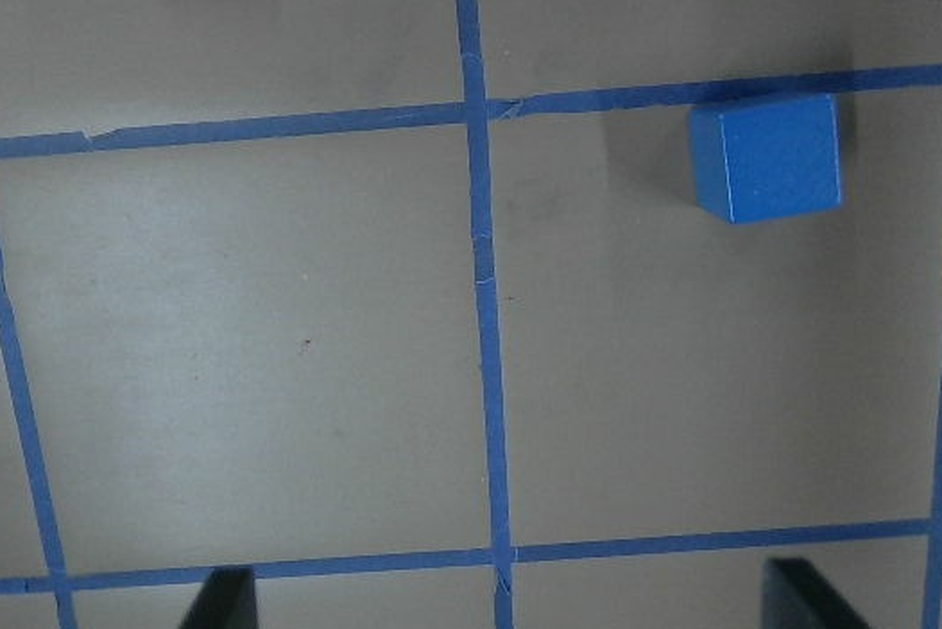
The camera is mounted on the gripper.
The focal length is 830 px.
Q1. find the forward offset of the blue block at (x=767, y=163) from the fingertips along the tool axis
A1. 8.0 inches

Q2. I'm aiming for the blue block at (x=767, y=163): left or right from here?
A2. right

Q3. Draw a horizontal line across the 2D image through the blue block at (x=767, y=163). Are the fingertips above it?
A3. no

